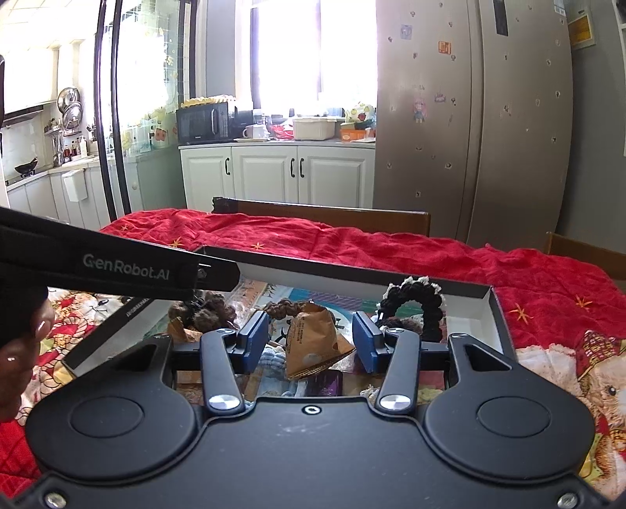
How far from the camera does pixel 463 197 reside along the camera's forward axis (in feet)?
3.632

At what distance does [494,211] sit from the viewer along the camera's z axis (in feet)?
3.524

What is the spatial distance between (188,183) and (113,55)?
1.098 meters

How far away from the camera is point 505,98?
0.874 m

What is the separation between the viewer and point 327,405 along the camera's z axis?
5.7 cm

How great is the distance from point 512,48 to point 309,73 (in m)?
1.433

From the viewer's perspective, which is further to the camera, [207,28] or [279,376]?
[207,28]

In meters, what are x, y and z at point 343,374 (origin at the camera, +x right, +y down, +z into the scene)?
(0.023, 0.092, 0.195)

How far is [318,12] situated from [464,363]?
2332mm

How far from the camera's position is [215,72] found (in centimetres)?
191.6

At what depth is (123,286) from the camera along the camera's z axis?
82mm

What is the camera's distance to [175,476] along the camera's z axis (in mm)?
33

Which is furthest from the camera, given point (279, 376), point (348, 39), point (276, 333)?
point (348, 39)

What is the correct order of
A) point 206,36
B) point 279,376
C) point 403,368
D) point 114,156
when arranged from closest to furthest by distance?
point 403,368 < point 279,376 < point 114,156 < point 206,36

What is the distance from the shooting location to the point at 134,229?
0.475 metres

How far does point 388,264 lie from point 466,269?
0.354 ft

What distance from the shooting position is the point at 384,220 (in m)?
0.528

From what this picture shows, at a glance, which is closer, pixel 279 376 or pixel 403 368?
pixel 403 368

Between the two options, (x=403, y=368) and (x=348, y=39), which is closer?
(x=403, y=368)

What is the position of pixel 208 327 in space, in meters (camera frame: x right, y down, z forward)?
(-0.084, 0.067, 0.224)

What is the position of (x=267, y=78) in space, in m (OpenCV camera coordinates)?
(-0.335, -1.279, 1.934)

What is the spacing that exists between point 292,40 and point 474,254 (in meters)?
2.105

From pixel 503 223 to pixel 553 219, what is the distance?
279mm
